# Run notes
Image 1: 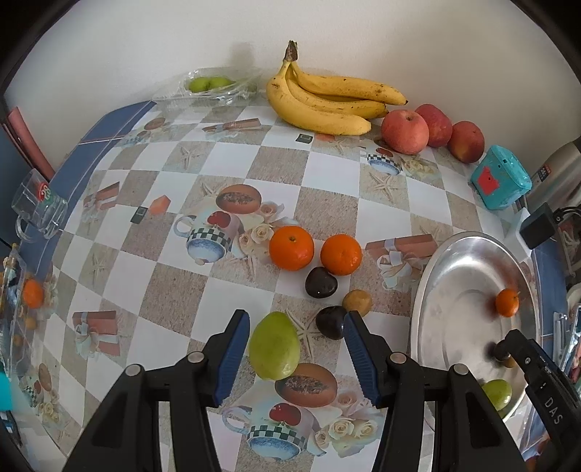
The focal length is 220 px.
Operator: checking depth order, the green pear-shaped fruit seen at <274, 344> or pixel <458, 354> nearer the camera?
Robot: The green pear-shaped fruit seen at <274, 344>
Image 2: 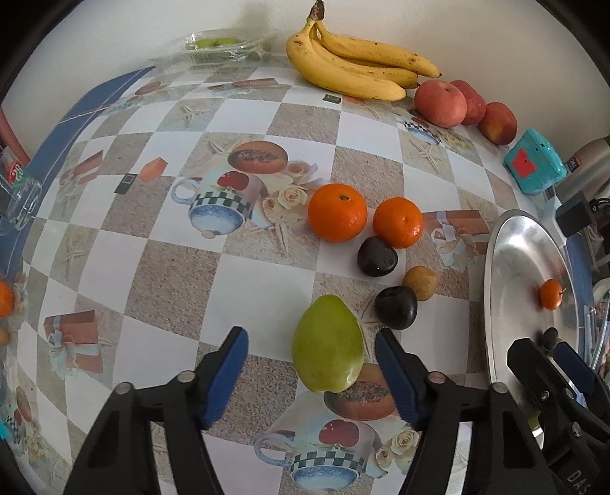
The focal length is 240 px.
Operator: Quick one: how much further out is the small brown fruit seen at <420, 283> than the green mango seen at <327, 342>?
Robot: About 2.9 cm
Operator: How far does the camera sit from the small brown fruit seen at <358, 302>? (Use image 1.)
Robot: About 17.4 cm
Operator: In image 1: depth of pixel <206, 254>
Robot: About 21.2 cm
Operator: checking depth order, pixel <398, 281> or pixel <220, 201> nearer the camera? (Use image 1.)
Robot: Pixel <398, 281>
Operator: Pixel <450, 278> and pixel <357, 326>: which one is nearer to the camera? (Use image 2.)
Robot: Pixel <357, 326>
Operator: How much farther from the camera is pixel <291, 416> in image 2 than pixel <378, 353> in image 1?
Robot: 4.3 cm
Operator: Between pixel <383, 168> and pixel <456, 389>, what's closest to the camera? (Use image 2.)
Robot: Pixel <456, 389>
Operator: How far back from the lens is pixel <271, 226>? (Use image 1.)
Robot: About 22.6 cm
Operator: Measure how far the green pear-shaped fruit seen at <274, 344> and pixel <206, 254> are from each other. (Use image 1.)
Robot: About 11.6 cm
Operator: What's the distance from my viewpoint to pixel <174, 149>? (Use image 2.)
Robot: About 18.0 cm
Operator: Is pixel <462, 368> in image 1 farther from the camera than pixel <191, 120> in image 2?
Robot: No
